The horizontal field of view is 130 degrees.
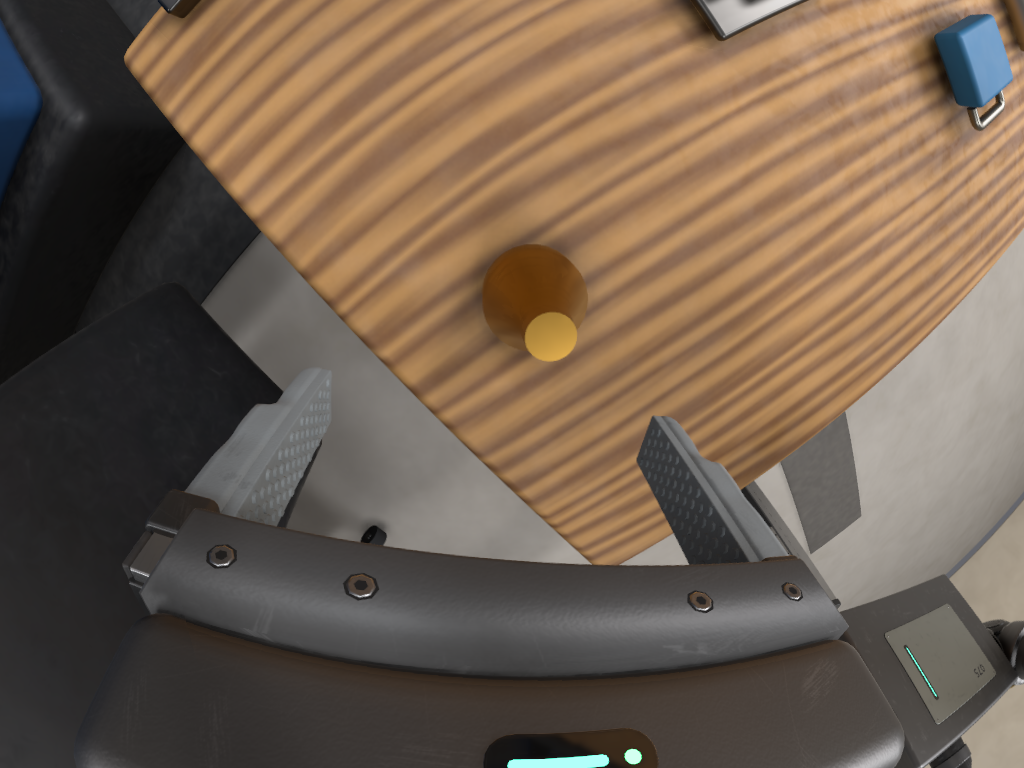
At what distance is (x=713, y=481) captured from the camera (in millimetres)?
119

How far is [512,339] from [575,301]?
0.059m

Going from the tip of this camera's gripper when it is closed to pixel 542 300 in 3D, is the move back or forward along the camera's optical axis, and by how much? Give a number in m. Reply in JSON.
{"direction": "forward", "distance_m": 0.164}

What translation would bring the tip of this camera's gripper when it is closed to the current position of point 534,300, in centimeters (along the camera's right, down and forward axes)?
(2.2, -7.2, 16.8)

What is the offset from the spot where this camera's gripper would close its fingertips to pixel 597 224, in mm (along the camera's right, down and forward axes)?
(82, -152, 225)

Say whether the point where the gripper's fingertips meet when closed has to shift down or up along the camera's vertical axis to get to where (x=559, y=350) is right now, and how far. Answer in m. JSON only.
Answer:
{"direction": "up", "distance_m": 0.035}

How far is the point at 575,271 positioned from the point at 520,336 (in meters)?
0.076

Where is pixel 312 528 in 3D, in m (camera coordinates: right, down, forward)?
(-0.800, 0.580, 1.633)

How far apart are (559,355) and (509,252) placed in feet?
0.379

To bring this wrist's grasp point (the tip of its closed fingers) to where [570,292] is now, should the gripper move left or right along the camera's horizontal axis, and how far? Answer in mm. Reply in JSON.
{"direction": "right", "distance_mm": 51}

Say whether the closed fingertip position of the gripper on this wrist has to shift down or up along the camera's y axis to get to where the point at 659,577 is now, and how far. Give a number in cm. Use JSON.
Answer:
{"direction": "down", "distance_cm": 1.9}

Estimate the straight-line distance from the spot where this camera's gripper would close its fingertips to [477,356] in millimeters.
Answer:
279

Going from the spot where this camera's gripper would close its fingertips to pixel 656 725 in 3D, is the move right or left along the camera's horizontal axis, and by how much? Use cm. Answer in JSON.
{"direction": "right", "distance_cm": 2.3}

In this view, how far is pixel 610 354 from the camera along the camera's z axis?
1.435 ft

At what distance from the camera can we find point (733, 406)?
0.481m

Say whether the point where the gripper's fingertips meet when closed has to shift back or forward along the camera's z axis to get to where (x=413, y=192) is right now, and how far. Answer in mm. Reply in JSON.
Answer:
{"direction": "forward", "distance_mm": 200}

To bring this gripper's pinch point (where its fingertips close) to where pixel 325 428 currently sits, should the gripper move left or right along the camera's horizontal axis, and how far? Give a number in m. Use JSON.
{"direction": "left", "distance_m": 0.054}

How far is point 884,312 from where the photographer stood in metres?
0.440

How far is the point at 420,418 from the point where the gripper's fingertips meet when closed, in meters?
1.319

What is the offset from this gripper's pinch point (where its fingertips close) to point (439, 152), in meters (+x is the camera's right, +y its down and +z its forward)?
(-0.054, -0.204, 0.186)
